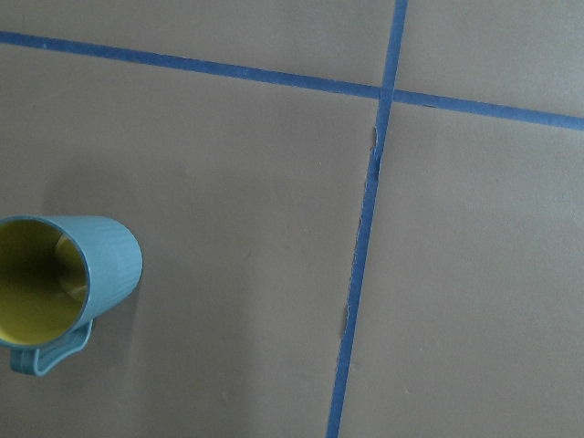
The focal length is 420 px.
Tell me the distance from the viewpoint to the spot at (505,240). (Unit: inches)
It's 13.8 in away.
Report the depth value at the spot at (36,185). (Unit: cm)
Close to 35.3 cm.
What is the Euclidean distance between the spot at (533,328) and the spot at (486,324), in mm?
Roughly 39 mm in a straight line.
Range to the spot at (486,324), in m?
The spot at (486,324) sits about 0.353 m away.
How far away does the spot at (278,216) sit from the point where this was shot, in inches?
Close to 13.9 in.
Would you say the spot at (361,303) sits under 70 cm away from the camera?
Yes.
